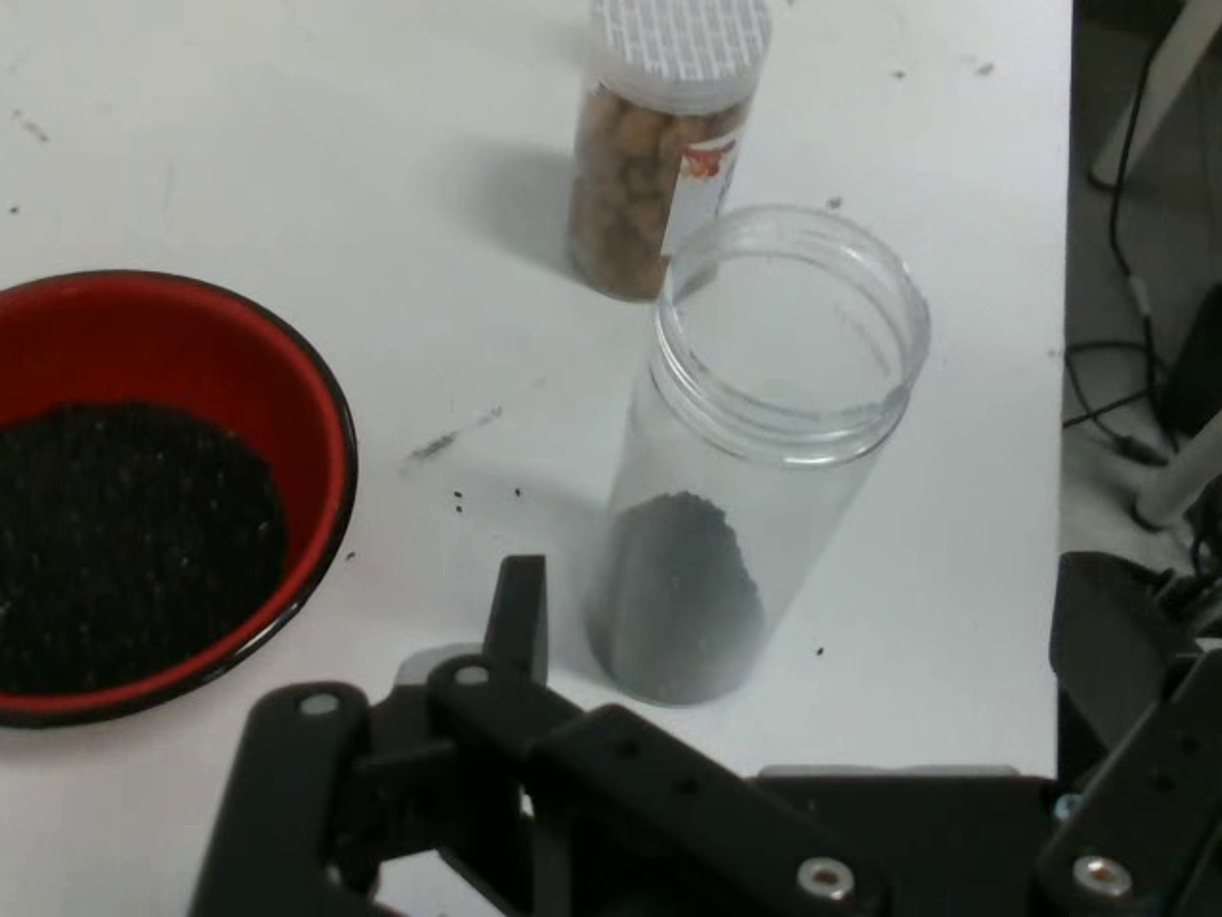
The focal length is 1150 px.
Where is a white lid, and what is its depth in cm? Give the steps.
Location: (673, 56)
Edge pixels: (592, 57), (762, 57)
Apparent span = 762 - 592 = 170 px
True span: about 5.8 cm
Depth = focal length * true span / apparent span = 1150 * 5.8 / 170 = 39.2 cm
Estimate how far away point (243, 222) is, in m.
0.485
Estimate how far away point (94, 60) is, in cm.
52.3
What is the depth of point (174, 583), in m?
0.370
